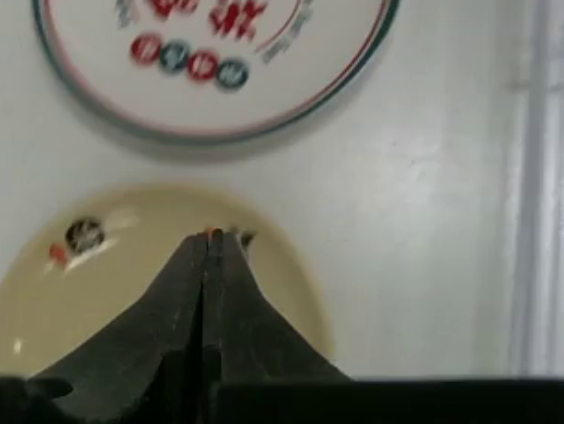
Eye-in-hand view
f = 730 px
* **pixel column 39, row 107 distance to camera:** 34.5 centimeters
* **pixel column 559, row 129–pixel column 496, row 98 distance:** 3.0 centimeters
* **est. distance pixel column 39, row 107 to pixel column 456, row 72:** 19.7 centimeters
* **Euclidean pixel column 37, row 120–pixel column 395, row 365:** 19.9 centimeters
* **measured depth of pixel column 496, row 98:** 32.8 centimeters
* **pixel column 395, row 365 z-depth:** 31.0 centimeters
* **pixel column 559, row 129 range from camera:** 32.3 centimeters
